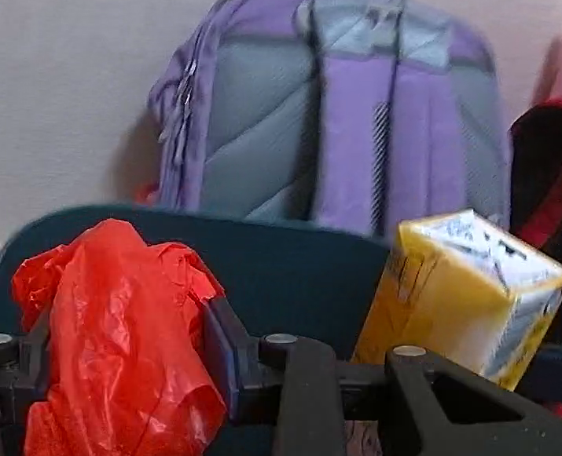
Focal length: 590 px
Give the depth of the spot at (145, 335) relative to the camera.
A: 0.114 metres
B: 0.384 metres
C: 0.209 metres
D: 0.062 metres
A
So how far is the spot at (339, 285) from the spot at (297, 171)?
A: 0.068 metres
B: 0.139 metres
B
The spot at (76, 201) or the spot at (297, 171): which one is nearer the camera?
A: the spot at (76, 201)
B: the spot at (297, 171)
B
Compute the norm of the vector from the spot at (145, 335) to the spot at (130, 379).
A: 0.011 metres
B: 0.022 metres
A
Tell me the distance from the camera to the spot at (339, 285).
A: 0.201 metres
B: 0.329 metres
B
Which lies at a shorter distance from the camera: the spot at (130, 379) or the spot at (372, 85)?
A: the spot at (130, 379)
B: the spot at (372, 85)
A
